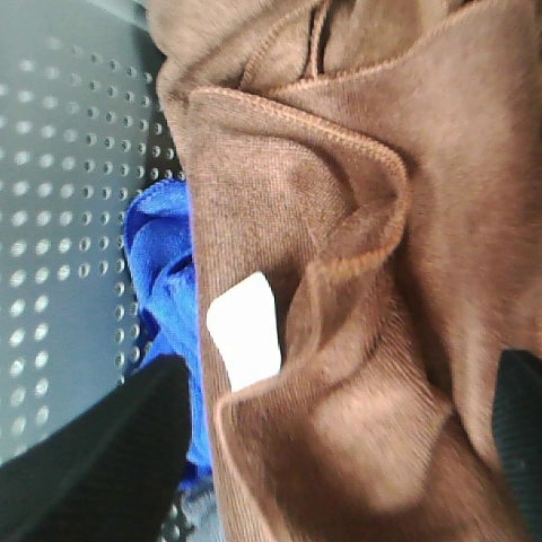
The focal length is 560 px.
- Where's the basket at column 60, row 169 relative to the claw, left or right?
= left
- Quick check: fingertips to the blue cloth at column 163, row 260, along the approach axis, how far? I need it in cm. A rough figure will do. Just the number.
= 11
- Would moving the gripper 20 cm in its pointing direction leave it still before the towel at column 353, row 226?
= no
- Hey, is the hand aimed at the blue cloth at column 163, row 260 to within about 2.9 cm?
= no
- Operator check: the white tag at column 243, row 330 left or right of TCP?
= left
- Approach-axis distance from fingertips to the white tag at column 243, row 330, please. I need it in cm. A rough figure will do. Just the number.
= 6
